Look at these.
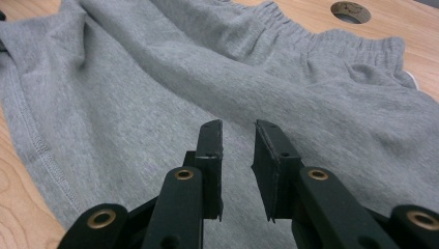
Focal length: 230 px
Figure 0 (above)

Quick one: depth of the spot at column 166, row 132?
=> Approximately 17.6 cm
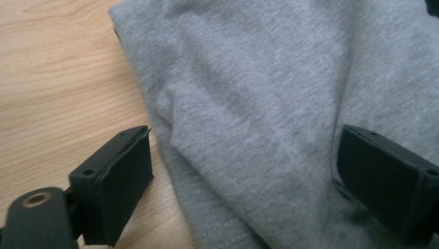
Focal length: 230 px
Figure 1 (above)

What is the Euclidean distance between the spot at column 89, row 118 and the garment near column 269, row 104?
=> Approximately 8.6 cm
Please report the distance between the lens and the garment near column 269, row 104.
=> Approximately 9.1 cm
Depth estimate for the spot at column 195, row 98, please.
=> Approximately 9.2 cm
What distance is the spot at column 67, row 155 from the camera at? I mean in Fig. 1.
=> Approximately 10.1 cm
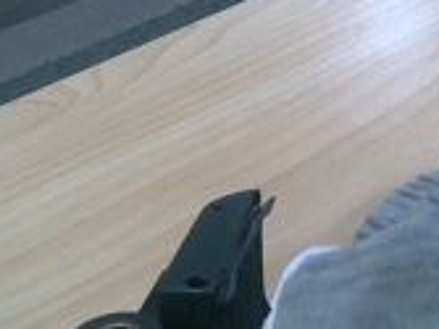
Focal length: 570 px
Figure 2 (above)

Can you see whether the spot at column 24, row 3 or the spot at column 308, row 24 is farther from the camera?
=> The spot at column 24, row 3
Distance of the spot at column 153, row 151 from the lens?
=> Approximately 27.3 cm
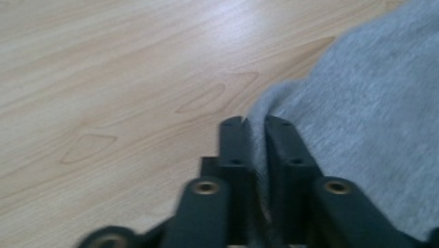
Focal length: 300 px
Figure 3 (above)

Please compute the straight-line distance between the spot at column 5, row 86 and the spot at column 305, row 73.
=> Approximately 19.7 cm
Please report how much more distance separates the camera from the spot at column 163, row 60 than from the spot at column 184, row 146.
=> Approximately 3.9 cm
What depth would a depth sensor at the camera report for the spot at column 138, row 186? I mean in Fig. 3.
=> Approximately 15.3 cm
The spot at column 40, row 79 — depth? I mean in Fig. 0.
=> Approximately 19.6 cm
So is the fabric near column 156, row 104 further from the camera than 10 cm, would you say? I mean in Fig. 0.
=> Yes
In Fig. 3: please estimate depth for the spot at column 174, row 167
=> Approximately 15.9 cm
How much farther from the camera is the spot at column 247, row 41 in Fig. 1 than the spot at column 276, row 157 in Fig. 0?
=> 3.2 cm
